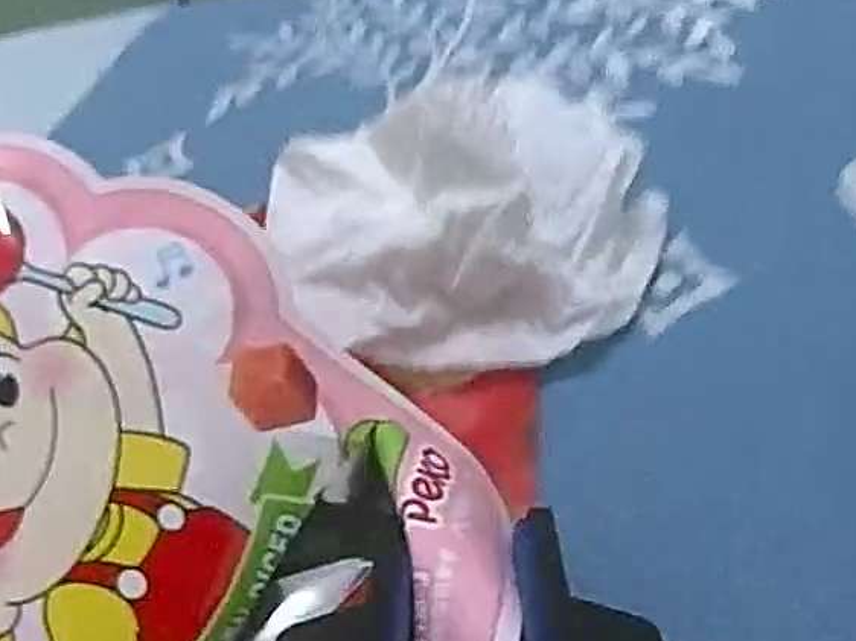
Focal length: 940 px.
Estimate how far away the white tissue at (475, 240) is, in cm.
19.9
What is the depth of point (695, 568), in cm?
16.0
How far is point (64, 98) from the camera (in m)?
0.38
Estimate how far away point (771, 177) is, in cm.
22.7
